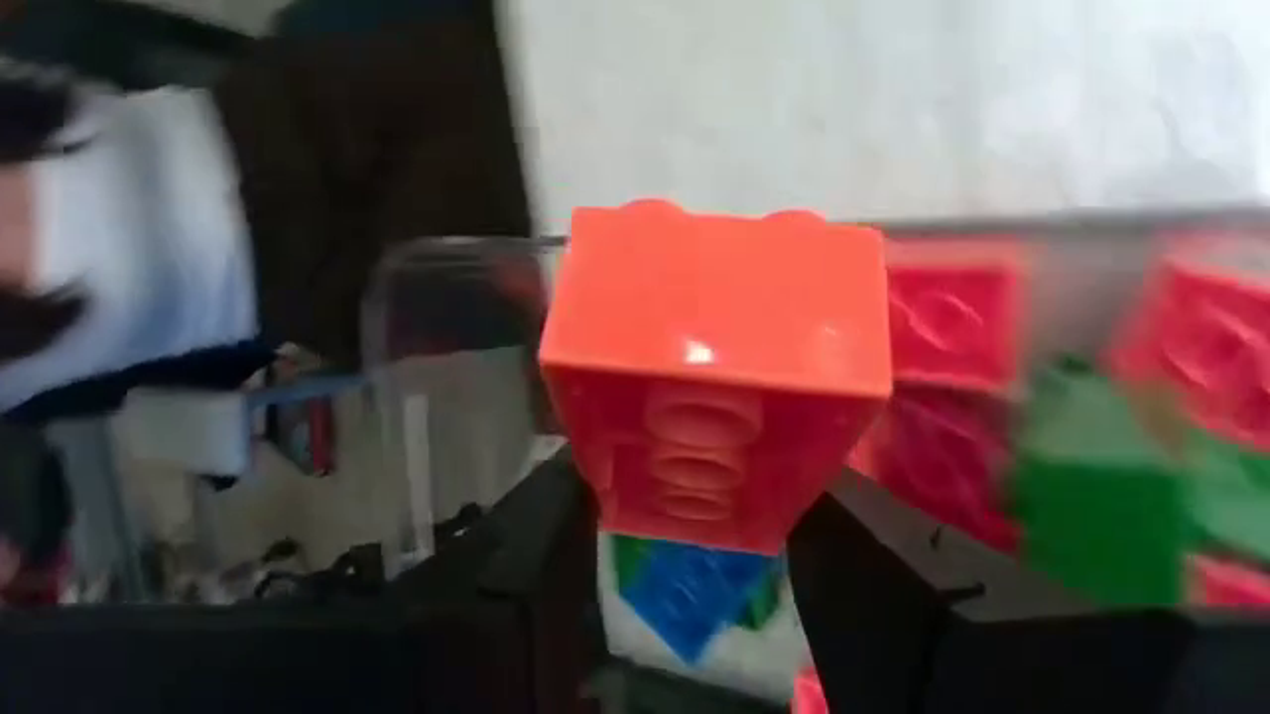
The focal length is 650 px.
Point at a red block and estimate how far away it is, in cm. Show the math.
Location: (717, 350)
Opposite edges: (543, 366), (889, 390)
Apparent span = sqrt((889 - 543)^2 + (390 - 366)^2) = 347 px
Real span ≈ 3.1 cm
Depth = focal length * real span / apparent span = 650 * 3.1 / 347 = 5.8 cm
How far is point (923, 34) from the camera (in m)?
0.187
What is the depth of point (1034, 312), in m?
0.180
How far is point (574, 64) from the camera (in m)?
0.275
